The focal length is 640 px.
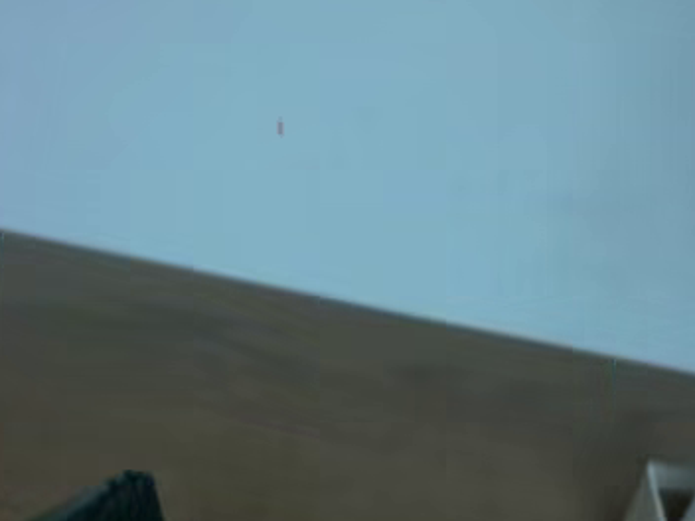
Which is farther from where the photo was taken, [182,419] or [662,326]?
[662,326]

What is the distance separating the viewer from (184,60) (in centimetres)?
62.2

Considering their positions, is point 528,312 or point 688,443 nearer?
point 688,443

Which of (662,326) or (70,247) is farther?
(70,247)

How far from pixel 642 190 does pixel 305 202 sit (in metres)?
0.323

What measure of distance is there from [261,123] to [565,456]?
405 mm

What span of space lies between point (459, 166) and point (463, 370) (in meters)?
0.189

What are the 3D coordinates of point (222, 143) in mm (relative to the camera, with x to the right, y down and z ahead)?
(-117, -113, 646)

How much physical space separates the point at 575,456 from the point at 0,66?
0.638 m

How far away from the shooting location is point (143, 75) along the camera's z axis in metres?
0.639

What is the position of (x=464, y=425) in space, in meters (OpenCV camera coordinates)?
(0.096, 0.134, 0.511)

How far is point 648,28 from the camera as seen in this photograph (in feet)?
1.663

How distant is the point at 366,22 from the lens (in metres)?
0.566

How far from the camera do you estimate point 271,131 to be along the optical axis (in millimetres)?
629

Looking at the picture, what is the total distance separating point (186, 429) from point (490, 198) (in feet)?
1.080

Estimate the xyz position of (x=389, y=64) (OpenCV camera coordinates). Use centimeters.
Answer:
(3.9, -17.5, 57.5)

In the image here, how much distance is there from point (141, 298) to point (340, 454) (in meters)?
0.275

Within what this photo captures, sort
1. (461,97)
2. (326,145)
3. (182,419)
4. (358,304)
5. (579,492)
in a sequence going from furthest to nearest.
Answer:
(358,304), (326,145), (461,97), (182,419), (579,492)

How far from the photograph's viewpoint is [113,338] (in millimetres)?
578

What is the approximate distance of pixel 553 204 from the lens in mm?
584

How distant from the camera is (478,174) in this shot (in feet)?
1.943

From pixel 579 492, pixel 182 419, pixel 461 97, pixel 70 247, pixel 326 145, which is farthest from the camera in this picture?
pixel 70 247

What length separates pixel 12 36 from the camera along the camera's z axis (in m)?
0.657
